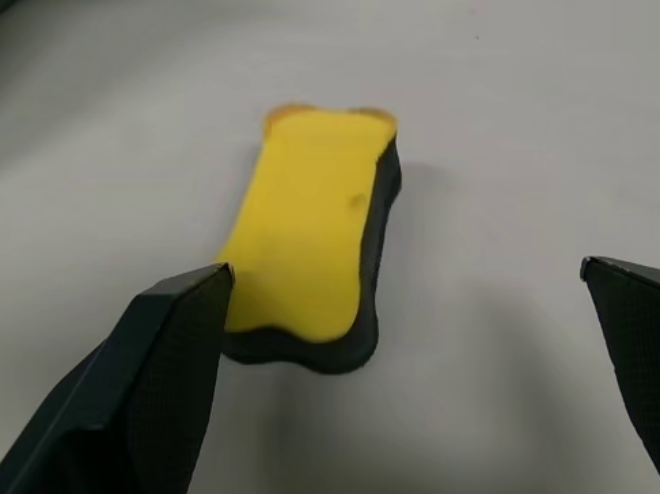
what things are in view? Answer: a yellow and black eraser or sponge with wavy edges, on a pale surface, with dark gripper fingers at the sides.
How far into the scene is the eraser near (313, 236), counting from the camera? Answer: As far as I can tell, the eraser near (313, 236) is 12.3 cm from the camera.
How far is the eraser near (313, 236) from the point at (143, 308)? Answer: Between the eraser near (313, 236) and the point at (143, 308), the distance is 5.4 cm.
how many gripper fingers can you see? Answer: two
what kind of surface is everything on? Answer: a plain, pale grey-white surface
